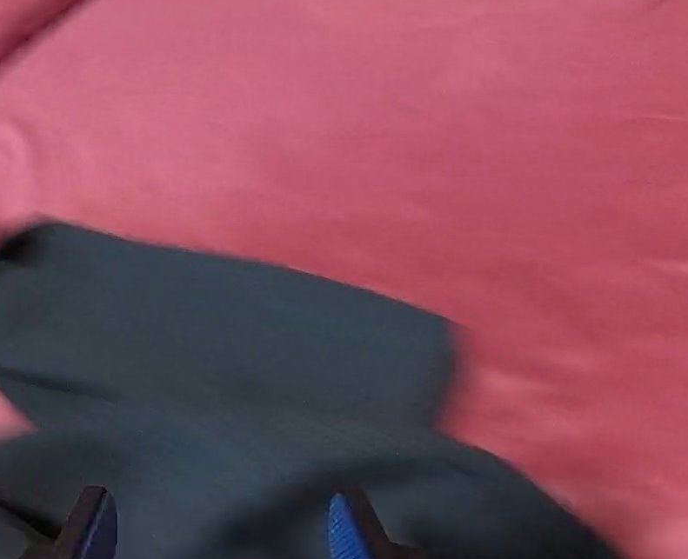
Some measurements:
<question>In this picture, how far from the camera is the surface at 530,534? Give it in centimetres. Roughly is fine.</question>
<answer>17 cm</answer>
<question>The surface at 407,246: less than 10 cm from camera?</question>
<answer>no</answer>
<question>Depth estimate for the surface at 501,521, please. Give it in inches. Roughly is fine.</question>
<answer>7 in</answer>
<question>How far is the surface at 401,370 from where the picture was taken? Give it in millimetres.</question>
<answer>222 mm</answer>
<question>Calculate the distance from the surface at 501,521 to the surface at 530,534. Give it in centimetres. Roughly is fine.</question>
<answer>1 cm</answer>
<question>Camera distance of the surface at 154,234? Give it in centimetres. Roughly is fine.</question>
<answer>32 cm</answer>
